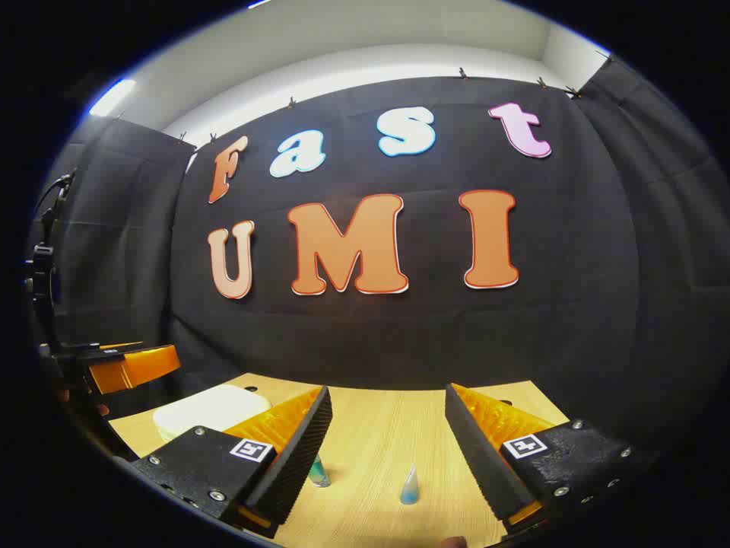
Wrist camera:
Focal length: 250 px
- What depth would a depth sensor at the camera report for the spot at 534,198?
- 0.527 metres from the camera.
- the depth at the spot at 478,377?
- Close to 0.614 metres.
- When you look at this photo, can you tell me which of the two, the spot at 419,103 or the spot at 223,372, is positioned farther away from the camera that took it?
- I think the spot at 223,372.
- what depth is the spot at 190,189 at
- 0.810 metres from the camera.
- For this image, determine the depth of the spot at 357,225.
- About 0.652 metres from the camera.
